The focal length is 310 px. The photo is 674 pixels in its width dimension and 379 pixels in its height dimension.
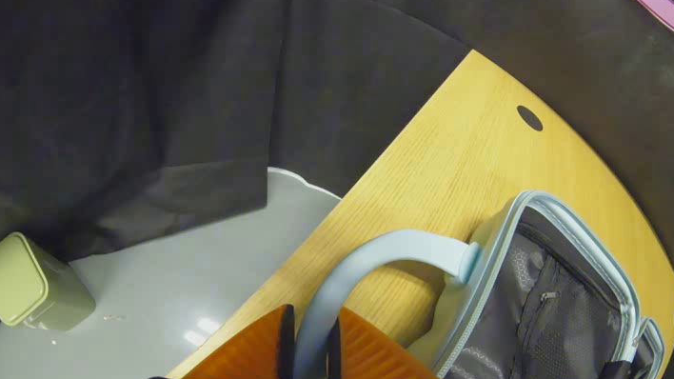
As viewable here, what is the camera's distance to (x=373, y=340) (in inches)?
4.18

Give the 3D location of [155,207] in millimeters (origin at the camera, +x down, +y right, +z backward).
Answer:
(55, -497, -731)

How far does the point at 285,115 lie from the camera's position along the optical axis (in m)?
0.797

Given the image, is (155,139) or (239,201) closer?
(155,139)

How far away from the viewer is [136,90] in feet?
1.450

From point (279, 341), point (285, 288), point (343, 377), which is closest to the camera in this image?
point (343, 377)

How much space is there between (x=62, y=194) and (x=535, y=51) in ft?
3.254

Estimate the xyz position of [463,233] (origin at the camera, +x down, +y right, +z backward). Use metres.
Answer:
(0.042, 0.107, -0.240)

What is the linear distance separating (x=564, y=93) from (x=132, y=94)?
794mm

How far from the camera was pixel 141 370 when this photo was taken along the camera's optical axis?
571 millimetres

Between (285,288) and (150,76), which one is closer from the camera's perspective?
(285,288)

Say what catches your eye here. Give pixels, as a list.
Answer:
- pale green box (32,284)

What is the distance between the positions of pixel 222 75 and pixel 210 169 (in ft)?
1.088

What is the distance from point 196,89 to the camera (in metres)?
0.548

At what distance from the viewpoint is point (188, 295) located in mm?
743

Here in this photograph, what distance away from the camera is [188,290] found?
29.56 inches

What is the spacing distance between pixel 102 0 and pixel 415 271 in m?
0.525

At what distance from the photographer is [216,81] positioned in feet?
1.839
